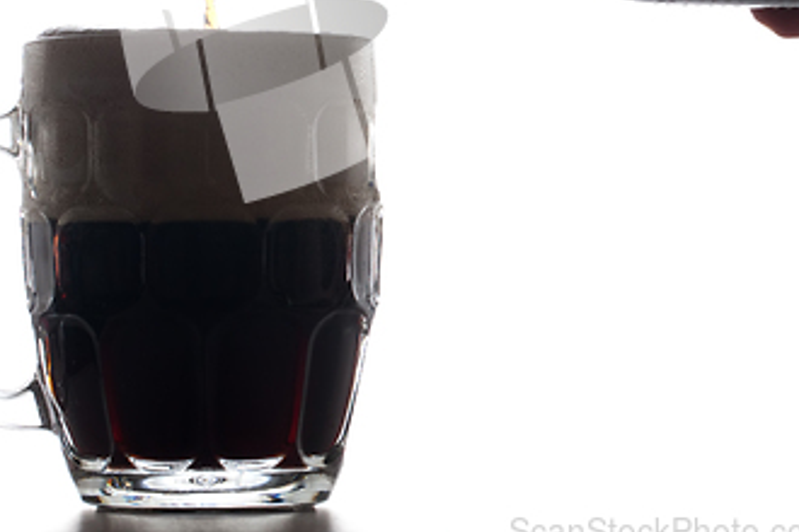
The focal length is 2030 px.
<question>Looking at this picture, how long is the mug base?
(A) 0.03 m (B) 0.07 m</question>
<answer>(B)</answer>
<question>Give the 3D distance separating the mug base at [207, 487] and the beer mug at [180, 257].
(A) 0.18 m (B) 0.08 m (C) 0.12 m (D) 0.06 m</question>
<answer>(D)</answer>
